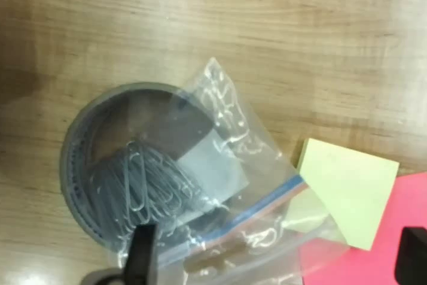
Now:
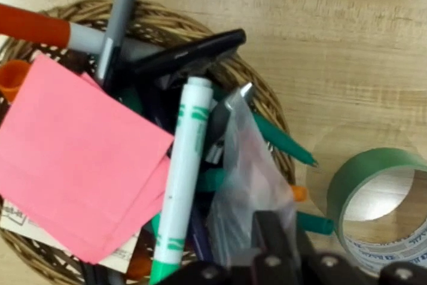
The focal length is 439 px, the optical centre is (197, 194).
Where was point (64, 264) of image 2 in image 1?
out of view
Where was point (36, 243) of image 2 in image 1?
out of view
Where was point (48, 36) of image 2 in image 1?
out of view
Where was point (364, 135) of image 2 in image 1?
[146, 58]
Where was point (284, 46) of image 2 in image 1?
out of view
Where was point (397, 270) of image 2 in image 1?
on the gripper
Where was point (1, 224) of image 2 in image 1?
out of view
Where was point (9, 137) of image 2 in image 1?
out of view
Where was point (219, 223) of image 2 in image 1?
out of view
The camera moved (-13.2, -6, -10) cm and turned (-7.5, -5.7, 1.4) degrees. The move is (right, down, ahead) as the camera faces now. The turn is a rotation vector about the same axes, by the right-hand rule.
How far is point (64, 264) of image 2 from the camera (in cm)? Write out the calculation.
Same point in image 1: out of view, so can't triangulate
Estimated depth ≈ 27.2 cm
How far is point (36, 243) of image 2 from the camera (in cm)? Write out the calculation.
Same point in image 1: out of view, so can't triangulate
Estimated depth ≈ 26.5 cm
